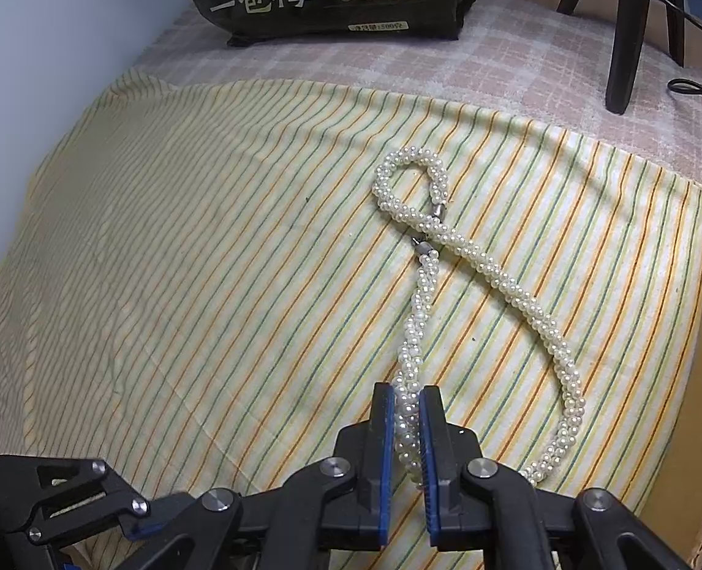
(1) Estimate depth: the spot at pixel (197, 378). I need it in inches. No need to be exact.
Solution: Roughly 7 inches from the viewpoint.
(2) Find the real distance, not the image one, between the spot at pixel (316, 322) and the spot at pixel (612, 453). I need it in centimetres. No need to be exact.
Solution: Approximately 14 centimetres.
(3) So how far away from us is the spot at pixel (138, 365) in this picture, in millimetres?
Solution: Maybe 195 millimetres.
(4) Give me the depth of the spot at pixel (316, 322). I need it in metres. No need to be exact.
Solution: Depth: 0.17 metres.
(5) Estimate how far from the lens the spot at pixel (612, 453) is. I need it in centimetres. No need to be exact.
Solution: Close to 11 centimetres.
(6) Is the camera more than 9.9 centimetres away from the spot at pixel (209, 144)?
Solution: yep
